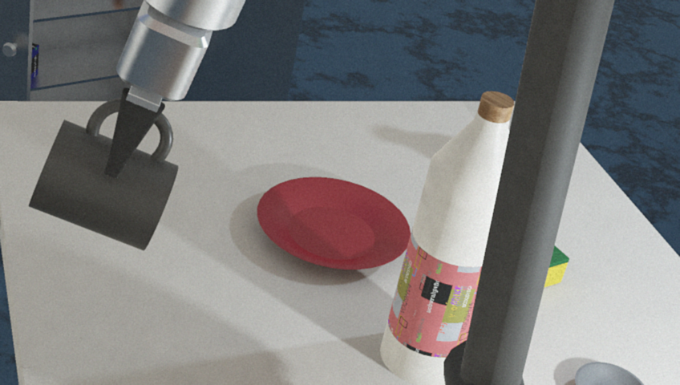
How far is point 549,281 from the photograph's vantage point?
1323mm

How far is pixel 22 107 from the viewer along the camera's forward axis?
1443 millimetres

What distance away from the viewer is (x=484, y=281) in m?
0.894

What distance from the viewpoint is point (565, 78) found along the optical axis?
776 mm

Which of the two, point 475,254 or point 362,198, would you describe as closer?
point 475,254

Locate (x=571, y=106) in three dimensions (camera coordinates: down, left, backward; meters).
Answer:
(-0.060, -0.161, -0.789)

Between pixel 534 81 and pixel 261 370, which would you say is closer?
pixel 534 81

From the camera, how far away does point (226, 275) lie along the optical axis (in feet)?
4.061

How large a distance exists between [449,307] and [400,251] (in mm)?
215

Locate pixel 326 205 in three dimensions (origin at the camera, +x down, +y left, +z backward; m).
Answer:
(0.016, 0.016, -1.378)

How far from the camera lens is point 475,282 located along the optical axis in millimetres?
1081

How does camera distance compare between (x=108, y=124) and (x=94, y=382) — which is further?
(x=108, y=124)

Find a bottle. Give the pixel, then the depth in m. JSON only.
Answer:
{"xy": [447, 247], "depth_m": 1.056}

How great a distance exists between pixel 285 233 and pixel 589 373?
375 mm

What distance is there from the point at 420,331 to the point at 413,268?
67 millimetres

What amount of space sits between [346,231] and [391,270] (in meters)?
0.079

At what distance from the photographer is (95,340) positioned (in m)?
1.116

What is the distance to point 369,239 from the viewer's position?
4.385 ft
